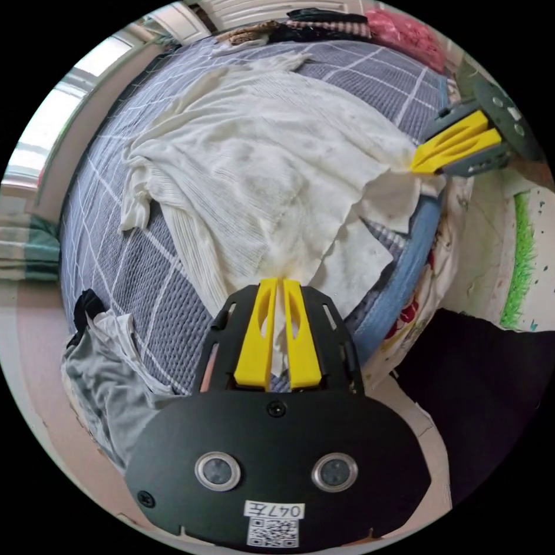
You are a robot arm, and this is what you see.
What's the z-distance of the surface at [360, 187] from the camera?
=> ~16.1 centimetres
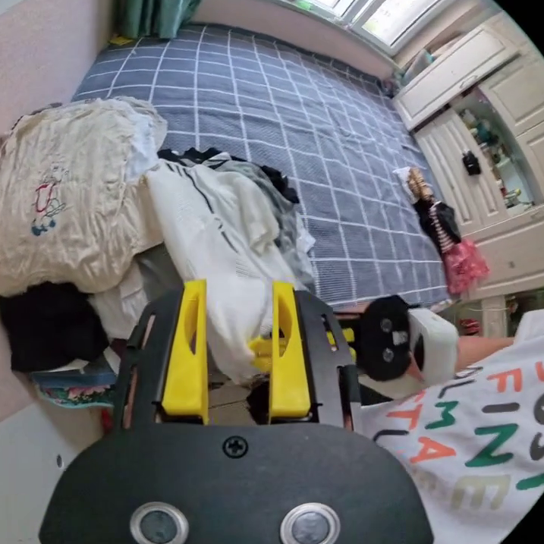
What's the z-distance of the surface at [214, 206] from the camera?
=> ~44.3 centimetres
